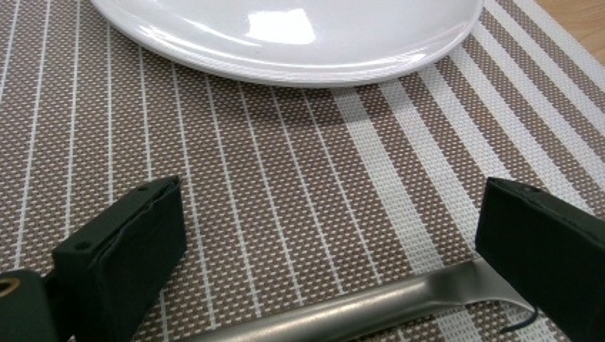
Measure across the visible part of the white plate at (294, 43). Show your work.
Actual size ≈ 12.8 cm
Edges: (140, 43), (458, 43)
Size in pixels = 458 − 140 = 318 px
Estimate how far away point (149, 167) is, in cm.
10.9
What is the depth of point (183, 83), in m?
0.13
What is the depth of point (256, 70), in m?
0.11
